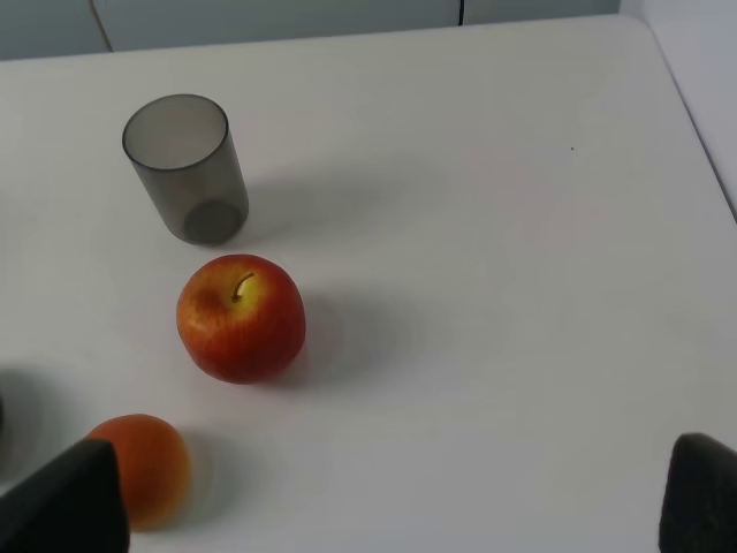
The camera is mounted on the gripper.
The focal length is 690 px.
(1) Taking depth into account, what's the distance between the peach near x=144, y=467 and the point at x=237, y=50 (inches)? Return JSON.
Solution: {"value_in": 15.6}
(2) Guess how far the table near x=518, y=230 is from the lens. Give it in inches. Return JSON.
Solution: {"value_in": 20.4}
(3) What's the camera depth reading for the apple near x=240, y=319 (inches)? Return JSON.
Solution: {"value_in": 16.1}
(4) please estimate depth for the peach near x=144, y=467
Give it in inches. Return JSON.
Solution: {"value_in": 15.3}
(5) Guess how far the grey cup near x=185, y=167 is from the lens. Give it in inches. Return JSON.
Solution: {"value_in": 17.2}
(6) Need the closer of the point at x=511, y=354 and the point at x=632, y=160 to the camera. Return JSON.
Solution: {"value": "point at x=511, y=354"}
